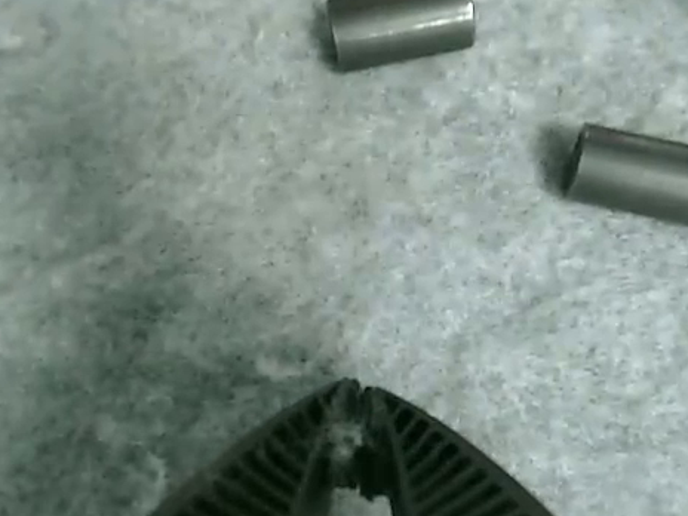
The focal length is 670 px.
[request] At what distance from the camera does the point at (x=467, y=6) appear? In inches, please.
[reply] Approximately 6.3 inches.
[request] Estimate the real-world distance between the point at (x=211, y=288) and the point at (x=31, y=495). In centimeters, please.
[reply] Around 5.7 centimeters.
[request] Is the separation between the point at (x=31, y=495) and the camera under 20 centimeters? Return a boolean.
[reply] true
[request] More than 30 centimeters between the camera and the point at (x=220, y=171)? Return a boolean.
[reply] false
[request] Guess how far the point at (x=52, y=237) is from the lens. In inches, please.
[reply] Somewhere near 6.6 inches.
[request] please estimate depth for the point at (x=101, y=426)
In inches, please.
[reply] Maybe 6.0 inches.
